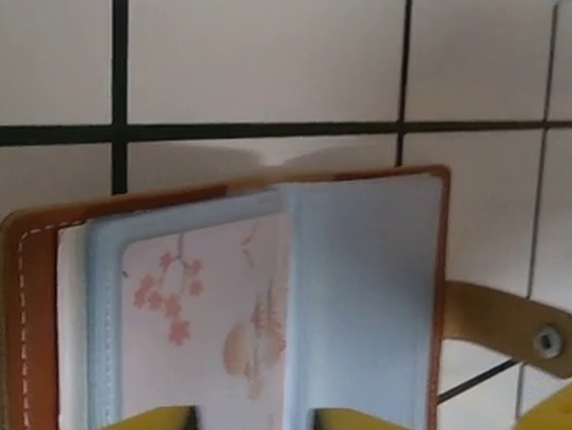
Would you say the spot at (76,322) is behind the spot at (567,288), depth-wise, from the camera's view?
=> nope
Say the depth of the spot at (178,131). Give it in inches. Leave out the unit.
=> 5.8
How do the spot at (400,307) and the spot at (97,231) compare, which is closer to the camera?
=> spot at (97,231)
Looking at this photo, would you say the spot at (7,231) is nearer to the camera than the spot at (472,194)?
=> yep
